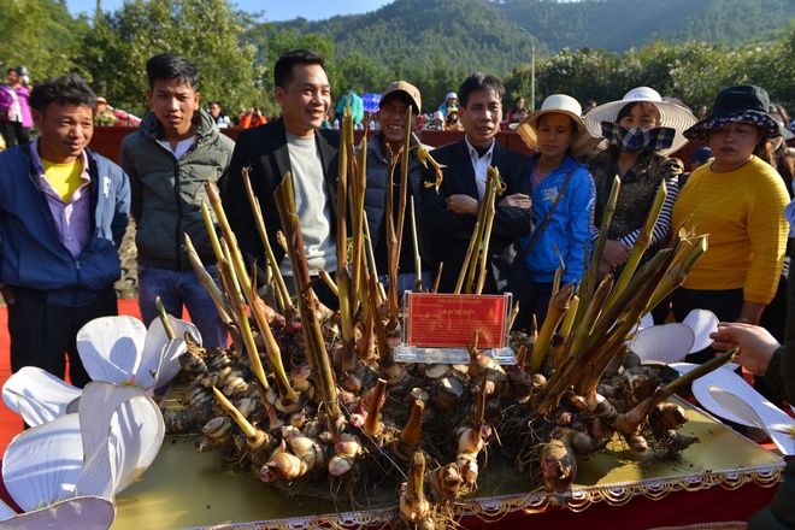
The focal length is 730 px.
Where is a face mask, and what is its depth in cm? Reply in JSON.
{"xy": [637, 137], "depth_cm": 269.9}
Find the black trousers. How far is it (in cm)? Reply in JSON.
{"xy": [52, 331], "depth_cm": 234.2}
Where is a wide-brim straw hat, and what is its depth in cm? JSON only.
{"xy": [653, 98], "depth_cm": 284.3}
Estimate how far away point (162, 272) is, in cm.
263.3
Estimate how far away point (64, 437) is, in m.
1.491
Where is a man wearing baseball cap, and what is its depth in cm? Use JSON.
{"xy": [380, 180], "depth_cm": 252.4}
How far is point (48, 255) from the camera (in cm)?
232.1
